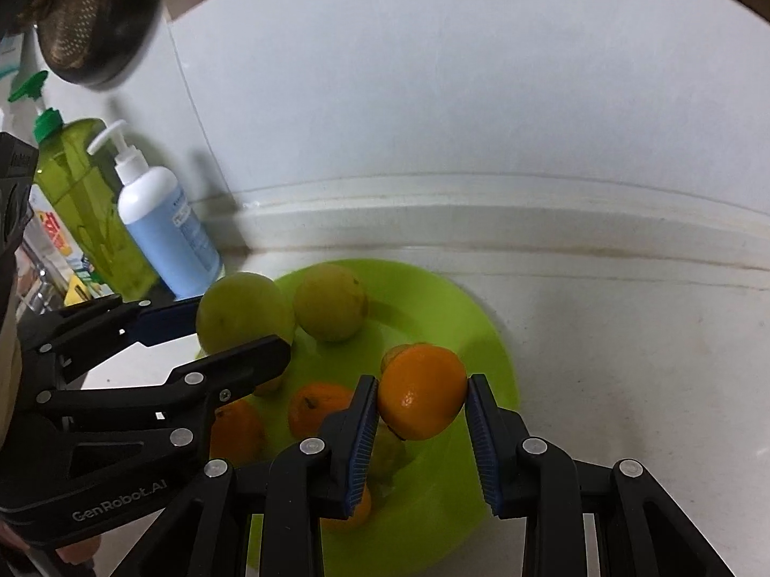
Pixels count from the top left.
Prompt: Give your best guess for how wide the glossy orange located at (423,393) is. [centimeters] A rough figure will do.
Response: about 3 cm

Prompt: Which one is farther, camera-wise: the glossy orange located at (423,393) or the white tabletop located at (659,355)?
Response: the white tabletop

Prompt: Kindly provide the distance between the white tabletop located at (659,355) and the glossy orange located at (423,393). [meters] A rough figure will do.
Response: about 0.19 m

